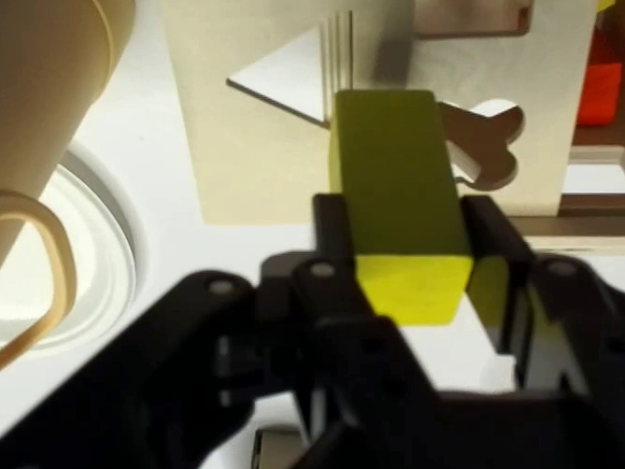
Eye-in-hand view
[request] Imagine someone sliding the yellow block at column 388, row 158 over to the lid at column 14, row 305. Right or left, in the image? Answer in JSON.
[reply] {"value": "left"}
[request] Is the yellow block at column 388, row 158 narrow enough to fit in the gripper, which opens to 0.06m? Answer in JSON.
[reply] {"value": true}
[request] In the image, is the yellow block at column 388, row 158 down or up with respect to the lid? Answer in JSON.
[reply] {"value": "up"}
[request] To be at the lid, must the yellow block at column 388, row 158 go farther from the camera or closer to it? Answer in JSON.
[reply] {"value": "farther"}
